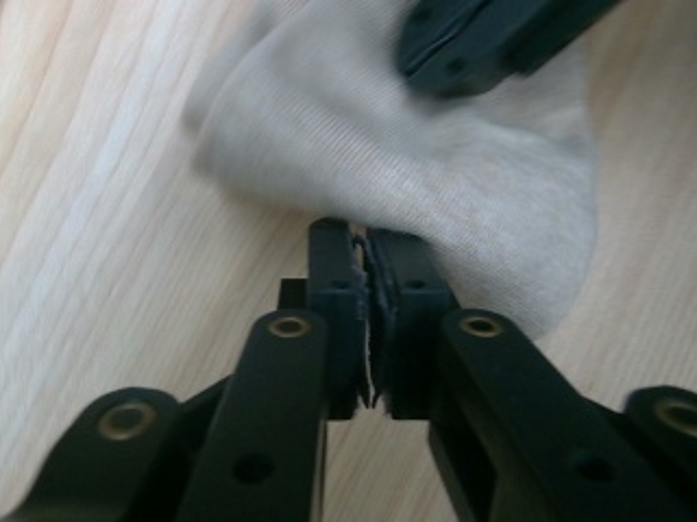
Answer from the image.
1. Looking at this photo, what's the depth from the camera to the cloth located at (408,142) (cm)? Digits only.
8.6
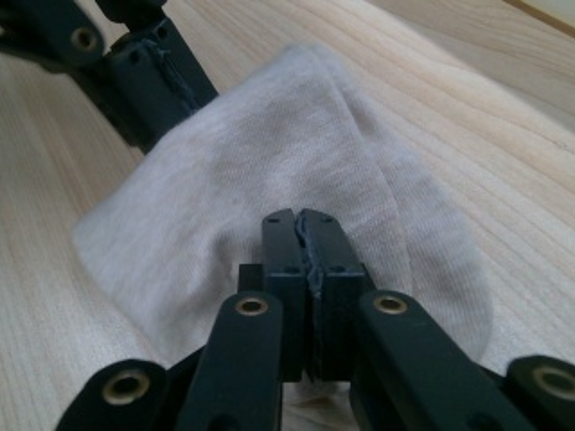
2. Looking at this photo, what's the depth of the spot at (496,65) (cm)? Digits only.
15.9
